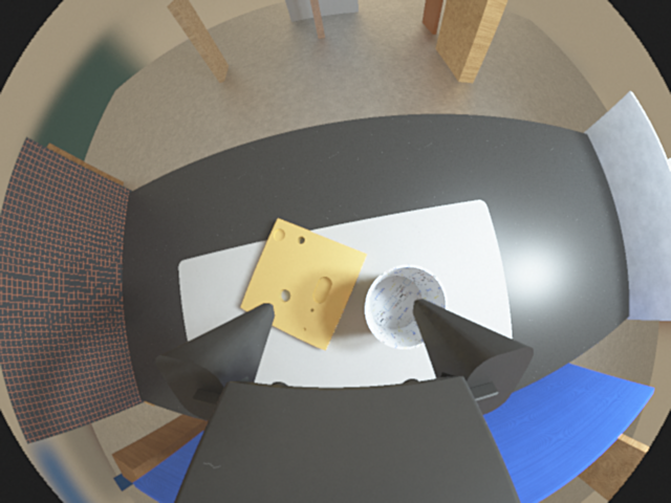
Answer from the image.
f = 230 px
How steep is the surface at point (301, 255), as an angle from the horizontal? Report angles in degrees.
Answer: 0
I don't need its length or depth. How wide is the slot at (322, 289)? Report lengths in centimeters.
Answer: 2.5
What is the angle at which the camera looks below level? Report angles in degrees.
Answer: 79
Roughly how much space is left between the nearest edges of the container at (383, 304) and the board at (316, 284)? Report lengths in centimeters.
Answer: 2.9
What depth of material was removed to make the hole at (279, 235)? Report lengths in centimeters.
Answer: 0.5
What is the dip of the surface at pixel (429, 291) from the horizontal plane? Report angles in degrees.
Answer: 86
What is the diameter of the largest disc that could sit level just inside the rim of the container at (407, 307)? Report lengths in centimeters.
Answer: 10.8
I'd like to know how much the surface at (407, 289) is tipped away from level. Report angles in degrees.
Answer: 0
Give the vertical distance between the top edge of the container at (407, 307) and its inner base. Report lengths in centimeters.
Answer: 10.3
